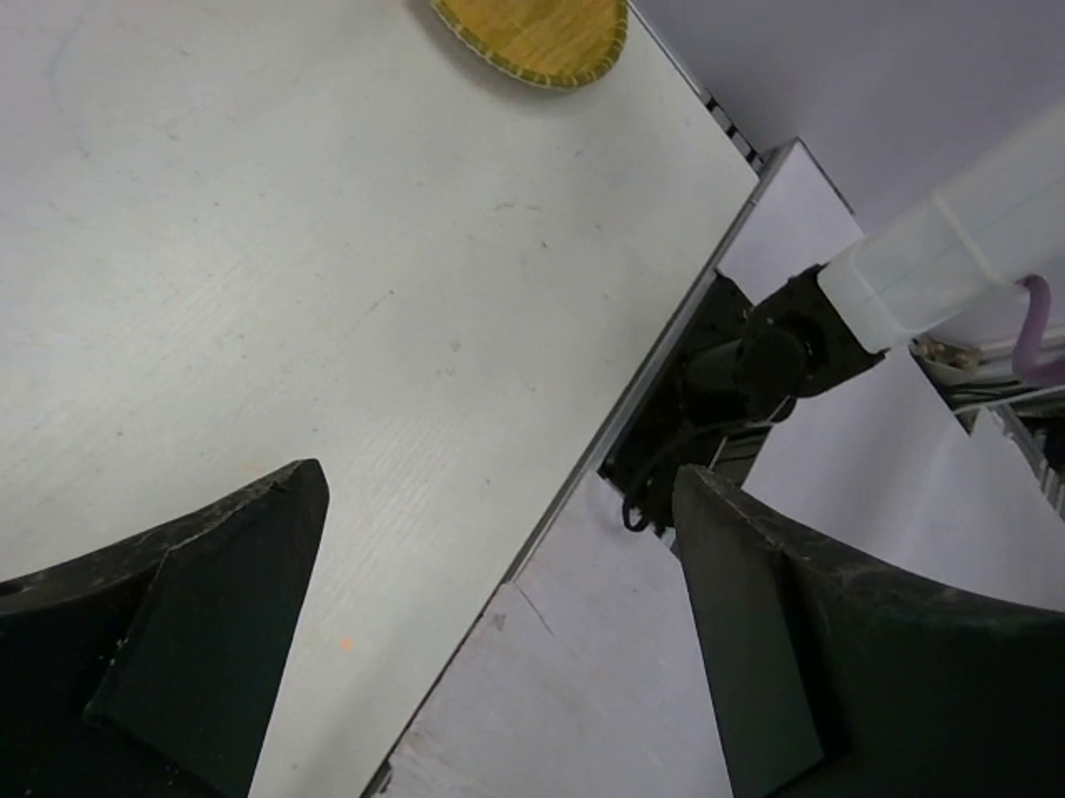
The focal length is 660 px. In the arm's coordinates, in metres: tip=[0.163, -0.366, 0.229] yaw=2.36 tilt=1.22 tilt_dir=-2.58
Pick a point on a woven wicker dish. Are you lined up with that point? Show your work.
Woven wicker dish: at (549, 42)
Going straight down, the gripper lands at: (291, 536)
Offset right in the picture ≈ 0.131 m
Offset up in the picture ≈ 0.340 m
Picture right, in the arm's axes = (cos(yaw), sin(yaw)) = (cos(2.36), sin(2.36)) = (-0.710, 0.704)
Picture up, in the arm's axes = (-sin(yaw), cos(yaw)) = (-0.704, -0.710)
Move = offset right * picture right + offset up * picture up = 0.131 * (-0.710, 0.704) + 0.340 * (-0.704, -0.710) = (-0.332, -0.149) m
Target = tip + move = (0.163, -0.366) + (-0.332, -0.149) = (-0.169, -0.515) m
Distance to move = sqrt((-0.332)^2 + (-0.149)^2) = 0.364 m
Lined up (within 0.02 m)? 0.364 >= 0.02, so no
